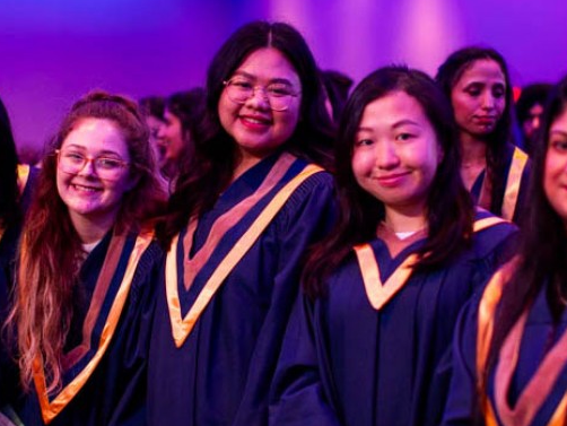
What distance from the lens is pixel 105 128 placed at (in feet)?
11.6

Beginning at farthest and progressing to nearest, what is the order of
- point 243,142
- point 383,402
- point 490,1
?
point 490,1 → point 243,142 → point 383,402

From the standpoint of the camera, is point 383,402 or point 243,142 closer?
point 383,402

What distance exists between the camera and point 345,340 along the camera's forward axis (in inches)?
116

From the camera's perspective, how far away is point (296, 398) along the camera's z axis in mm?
2963

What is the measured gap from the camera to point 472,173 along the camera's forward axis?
189 inches

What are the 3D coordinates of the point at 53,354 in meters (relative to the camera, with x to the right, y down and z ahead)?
(-0.65, 0.40, 3.55)

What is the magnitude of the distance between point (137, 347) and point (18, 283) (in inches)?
16.7

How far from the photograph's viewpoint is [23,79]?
1321 centimetres

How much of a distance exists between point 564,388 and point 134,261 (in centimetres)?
149

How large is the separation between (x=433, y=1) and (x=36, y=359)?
8.90 meters

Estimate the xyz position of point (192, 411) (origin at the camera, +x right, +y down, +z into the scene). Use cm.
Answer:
(-24, 52, 333)

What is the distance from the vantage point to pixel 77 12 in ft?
44.3

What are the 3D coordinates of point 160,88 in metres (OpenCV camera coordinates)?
(-1.38, -1.40, 14.19)

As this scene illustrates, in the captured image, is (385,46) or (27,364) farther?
(385,46)

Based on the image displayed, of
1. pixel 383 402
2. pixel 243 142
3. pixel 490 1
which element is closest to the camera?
pixel 383 402

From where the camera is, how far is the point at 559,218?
2553 millimetres

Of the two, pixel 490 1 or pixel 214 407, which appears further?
pixel 490 1

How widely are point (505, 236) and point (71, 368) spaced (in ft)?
4.37

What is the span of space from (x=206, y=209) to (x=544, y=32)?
7.90m

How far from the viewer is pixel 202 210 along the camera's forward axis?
3.52 metres

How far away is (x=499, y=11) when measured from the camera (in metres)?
11.2

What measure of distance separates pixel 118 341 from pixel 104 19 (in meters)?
10.6
